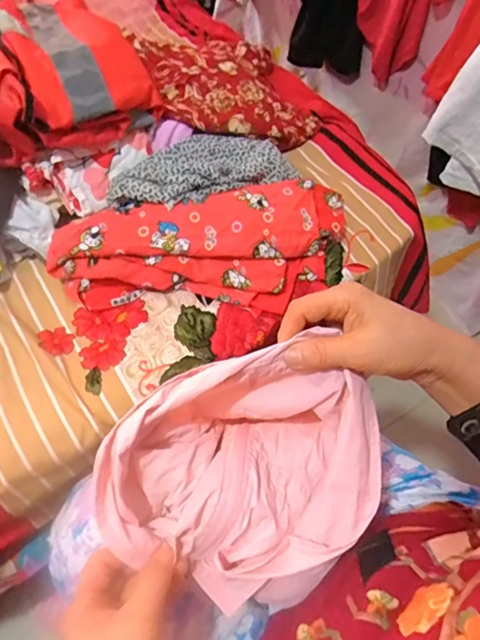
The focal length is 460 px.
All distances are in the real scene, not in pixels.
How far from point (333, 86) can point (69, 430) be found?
994 mm

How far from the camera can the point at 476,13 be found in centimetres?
69.7

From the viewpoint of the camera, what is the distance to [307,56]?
107.9cm

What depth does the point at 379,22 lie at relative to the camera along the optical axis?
894mm

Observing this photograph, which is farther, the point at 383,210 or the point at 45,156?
the point at 383,210

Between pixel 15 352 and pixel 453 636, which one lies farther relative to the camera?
pixel 15 352

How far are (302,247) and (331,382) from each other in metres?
0.250

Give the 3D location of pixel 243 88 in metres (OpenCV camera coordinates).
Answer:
(0.004, -0.327, 0.654)

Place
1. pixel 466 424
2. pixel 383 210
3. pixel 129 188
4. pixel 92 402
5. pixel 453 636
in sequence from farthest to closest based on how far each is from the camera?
pixel 383 210, pixel 129 188, pixel 92 402, pixel 466 424, pixel 453 636

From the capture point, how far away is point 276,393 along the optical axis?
392 mm

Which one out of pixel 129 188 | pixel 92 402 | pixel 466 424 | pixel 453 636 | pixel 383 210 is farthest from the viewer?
pixel 383 210

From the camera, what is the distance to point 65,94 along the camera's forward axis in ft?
1.767

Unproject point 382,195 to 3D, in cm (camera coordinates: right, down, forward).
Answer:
(20.7, -18.1, 67.4)

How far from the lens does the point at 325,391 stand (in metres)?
0.367

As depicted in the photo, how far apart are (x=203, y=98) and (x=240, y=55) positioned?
16.7 cm

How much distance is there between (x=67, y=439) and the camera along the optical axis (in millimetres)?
486

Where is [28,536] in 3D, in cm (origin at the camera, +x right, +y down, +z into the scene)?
(-25.9, 26.5, 56.9)

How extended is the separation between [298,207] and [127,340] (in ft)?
0.865

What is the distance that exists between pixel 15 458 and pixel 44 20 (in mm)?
579

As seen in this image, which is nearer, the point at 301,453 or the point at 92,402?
the point at 301,453

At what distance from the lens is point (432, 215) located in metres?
1.049

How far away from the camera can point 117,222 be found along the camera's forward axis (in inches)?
21.47

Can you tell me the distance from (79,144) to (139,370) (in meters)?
0.284
